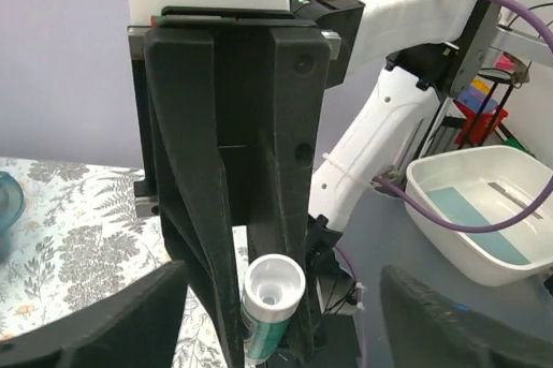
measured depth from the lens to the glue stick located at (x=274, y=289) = 139 millimeters
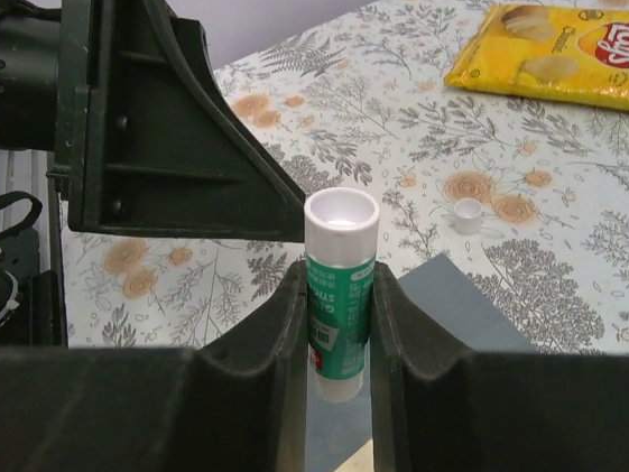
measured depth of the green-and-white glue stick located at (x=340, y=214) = 113 millimeters
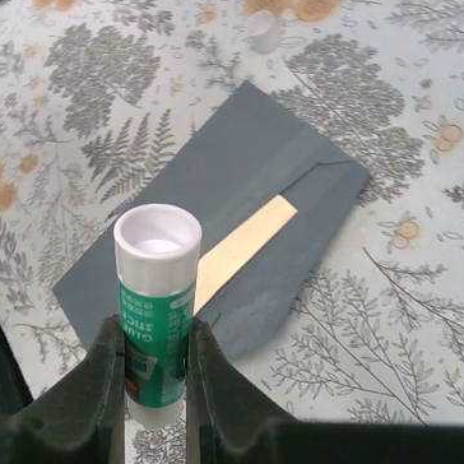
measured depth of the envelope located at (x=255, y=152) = 340 millimeters
